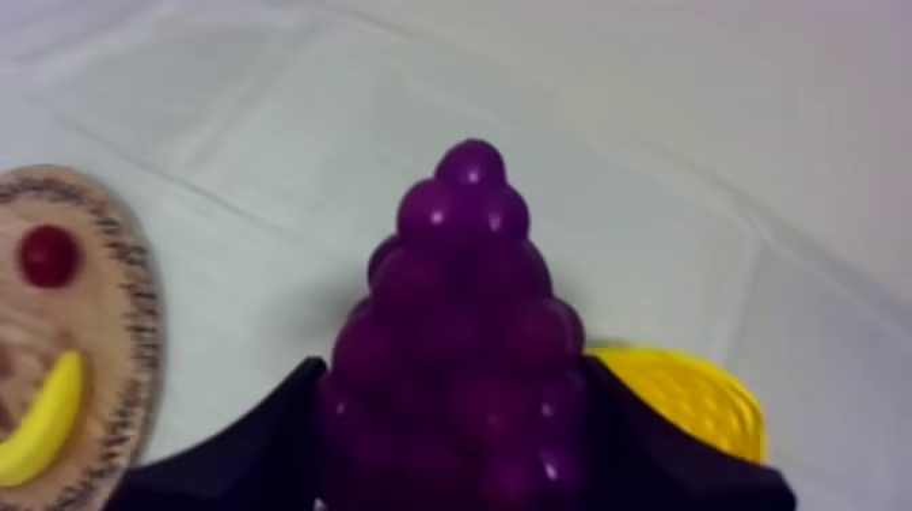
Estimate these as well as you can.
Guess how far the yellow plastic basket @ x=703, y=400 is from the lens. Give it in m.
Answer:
0.284 m
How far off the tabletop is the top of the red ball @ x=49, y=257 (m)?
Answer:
0.041 m
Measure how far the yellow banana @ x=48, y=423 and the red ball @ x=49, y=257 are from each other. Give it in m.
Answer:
0.116 m
